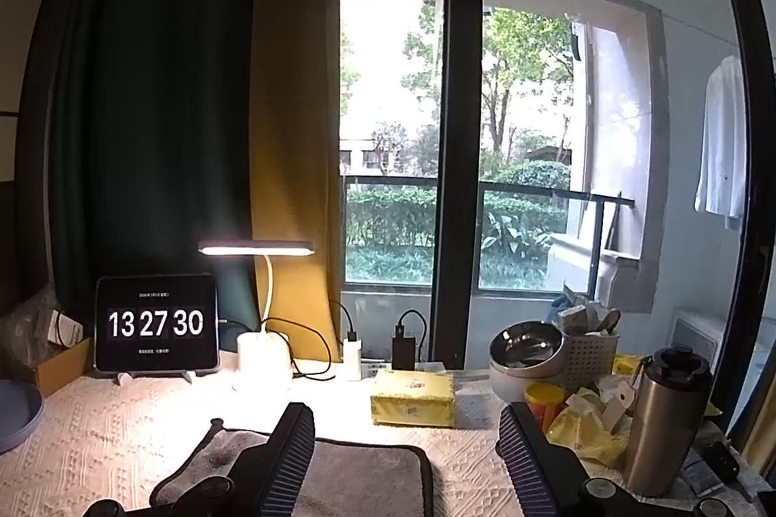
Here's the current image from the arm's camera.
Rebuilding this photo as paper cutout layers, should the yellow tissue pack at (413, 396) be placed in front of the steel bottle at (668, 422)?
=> No.
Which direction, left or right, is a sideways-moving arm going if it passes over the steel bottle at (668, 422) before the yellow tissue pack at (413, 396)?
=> Left.
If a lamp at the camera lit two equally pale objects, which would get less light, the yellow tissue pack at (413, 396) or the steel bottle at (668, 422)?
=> The yellow tissue pack.
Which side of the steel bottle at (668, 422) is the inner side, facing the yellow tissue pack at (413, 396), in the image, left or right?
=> Left.
